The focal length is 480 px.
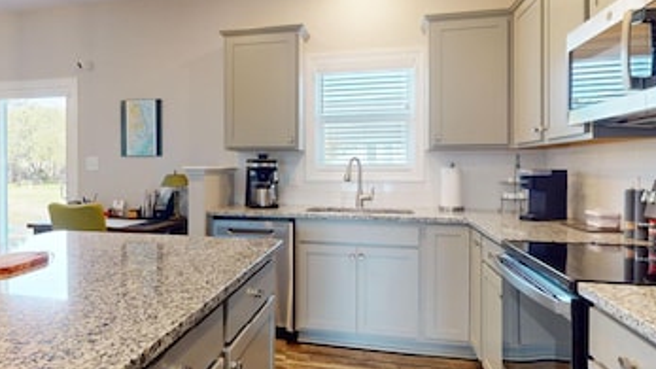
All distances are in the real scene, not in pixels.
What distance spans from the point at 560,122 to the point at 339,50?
5.84 feet

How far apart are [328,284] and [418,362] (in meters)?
0.73

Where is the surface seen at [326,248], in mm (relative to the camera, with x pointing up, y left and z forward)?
(-429, 39, 3301)

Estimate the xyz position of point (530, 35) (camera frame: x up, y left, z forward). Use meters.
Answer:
(0.89, -1.17, 3.02)

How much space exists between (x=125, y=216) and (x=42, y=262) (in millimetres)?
2608

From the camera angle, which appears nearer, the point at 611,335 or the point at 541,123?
the point at 611,335

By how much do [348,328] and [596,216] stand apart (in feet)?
5.21

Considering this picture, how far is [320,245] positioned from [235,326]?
1894 mm

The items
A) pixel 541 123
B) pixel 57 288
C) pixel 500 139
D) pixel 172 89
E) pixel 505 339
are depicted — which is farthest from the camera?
pixel 172 89

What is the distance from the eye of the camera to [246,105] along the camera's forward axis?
11.8 feet

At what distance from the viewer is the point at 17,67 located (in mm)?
4187

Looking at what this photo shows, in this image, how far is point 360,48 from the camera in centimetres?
380

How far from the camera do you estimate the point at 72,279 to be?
4.18 ft

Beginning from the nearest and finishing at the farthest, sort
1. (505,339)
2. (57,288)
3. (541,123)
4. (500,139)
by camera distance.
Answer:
(57,288) → (505,339) → (541,123) → (500,139)

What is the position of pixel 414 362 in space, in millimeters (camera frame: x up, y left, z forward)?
(-1110, -515, 3177)

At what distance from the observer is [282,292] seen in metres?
3.33

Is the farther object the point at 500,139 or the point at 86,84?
the point at 86,84

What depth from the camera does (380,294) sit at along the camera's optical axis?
3.26 meters

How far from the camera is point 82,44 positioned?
4.11 m

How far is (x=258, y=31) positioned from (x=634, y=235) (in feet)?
8.53

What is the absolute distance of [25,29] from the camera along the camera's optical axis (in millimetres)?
4165

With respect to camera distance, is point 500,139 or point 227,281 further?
point 500,139

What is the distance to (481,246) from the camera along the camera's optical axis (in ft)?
9.61
